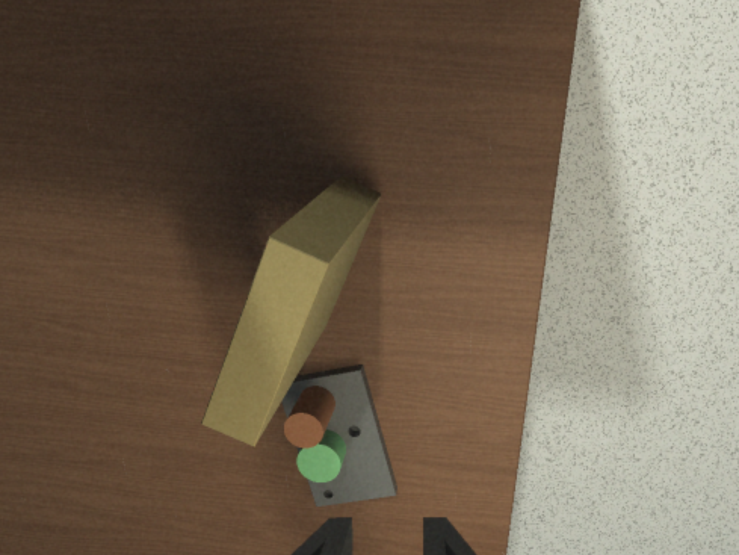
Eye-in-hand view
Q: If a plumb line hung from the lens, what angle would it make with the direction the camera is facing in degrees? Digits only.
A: 19
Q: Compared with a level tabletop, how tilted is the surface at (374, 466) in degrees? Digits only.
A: 0
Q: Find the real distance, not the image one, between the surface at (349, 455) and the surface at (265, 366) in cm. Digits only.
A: 29.5
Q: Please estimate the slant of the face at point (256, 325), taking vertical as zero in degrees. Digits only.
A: 90
